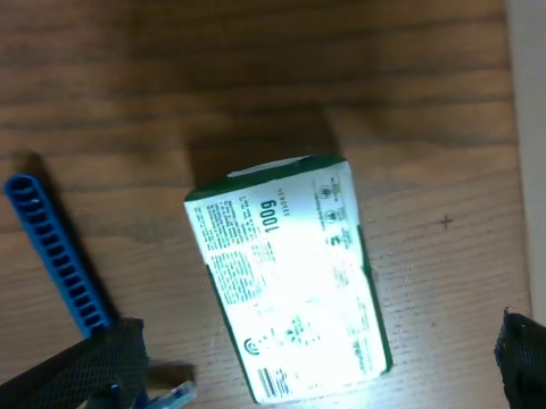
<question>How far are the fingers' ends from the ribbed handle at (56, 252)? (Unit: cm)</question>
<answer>10.7 centimetres</answer>
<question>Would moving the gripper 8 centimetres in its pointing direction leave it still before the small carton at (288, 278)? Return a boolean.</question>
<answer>false</answer>
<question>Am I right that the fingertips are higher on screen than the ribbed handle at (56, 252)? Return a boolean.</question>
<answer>false</answer>
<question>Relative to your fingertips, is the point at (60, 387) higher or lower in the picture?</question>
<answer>lower</answer>
